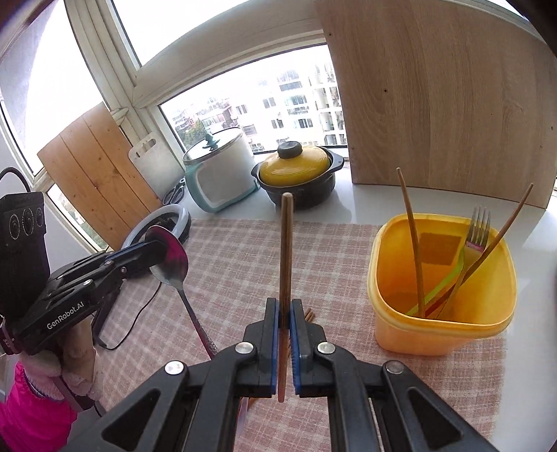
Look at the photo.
distance camera to the point at <271, 163>: 0.449 m
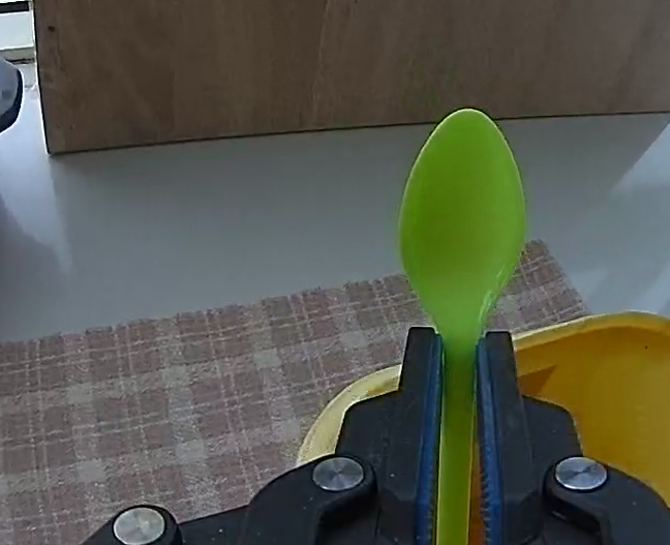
distance camera to the point at <129, 217>: 0.356 m
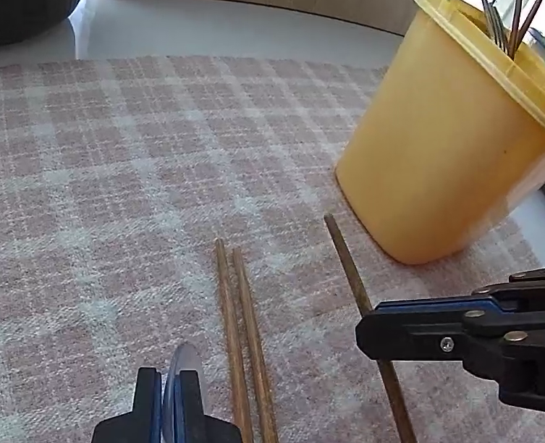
distance camera to the point at <367, 427>: 0.196 m
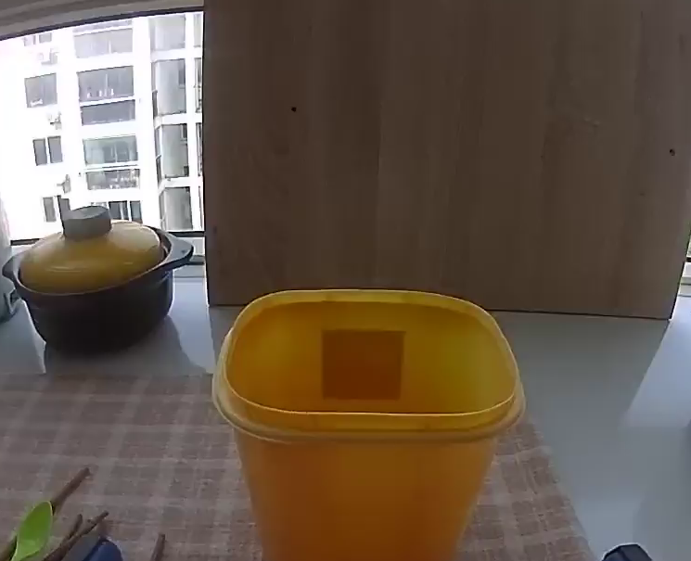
distance camera to the point at <515, 380>: 0.256 m
